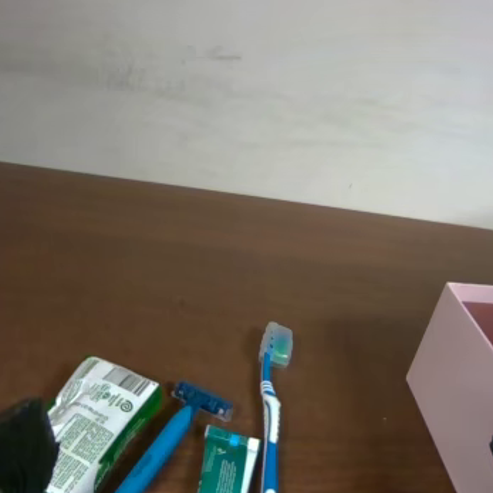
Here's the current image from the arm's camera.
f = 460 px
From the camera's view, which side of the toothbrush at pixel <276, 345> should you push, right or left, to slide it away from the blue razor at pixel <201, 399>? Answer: left
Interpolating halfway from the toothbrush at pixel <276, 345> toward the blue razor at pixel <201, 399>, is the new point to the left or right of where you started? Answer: left
